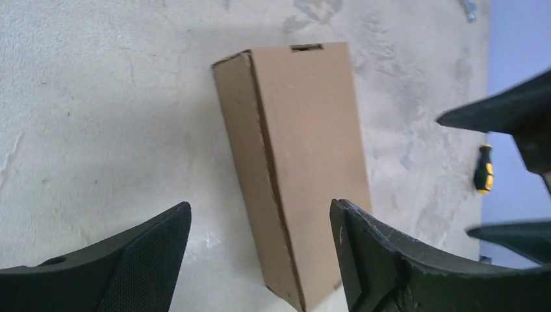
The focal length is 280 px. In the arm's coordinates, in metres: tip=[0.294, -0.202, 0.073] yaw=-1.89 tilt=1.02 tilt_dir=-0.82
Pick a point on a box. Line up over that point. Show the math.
Box: pixel (286, 84)
Spot straight below the gripper: (211, 192)
Offset right in the image ≈ 0.023 m
Offset up in the image ≈ 0.070 m
Image right, in the arm's axes = (cos(yaw), sin(yaw)) = (cos(-1.89), sin(-1.89)) = (-0.314, -0.949)
Image up, in the arm's axes = (-sin(yaw), cos(yaw)) = (0.949, -0.314)
Move = offset right · image right + offset up · image up = 0.023 · (-0.314, -0.949) + 0.070 · (0.949, -0.314) = (0.059, -0.044) m
Goal = tip + move = (0.294, -0.202) + (0.059, -0.044) = (0.353, -0.246) m
Length of the move = √(0.059² + (-0.044)²) = 0.074 m
Lined up to begin with (within 0.02 m)? 0.074 ≥ 0.02, so no
